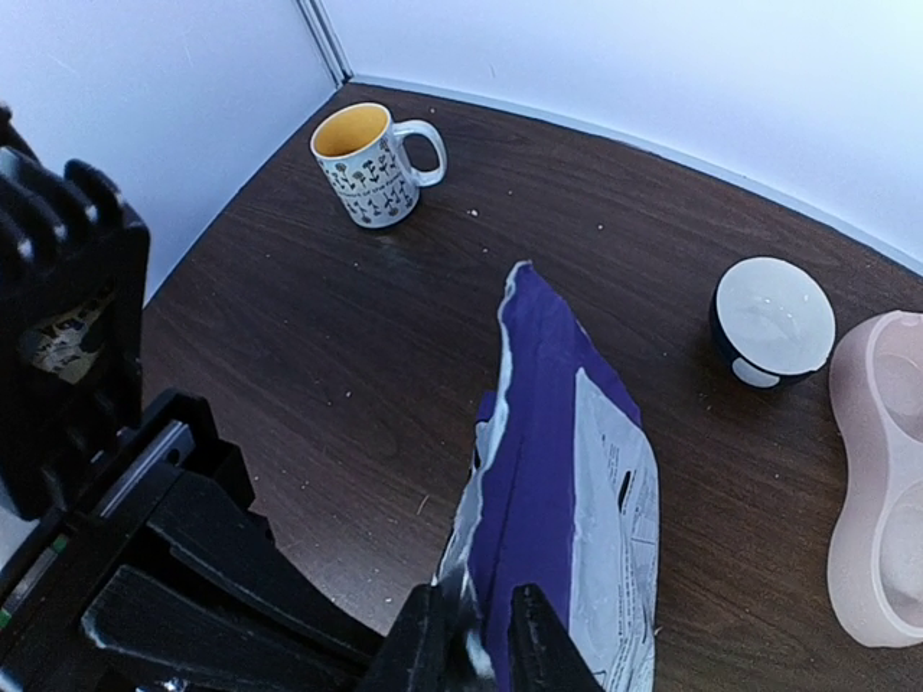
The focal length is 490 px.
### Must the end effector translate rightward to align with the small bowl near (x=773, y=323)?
Yes.

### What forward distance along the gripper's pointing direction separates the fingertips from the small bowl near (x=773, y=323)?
298 mm.

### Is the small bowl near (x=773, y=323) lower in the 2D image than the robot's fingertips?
No.

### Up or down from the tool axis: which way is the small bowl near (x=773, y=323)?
Down.

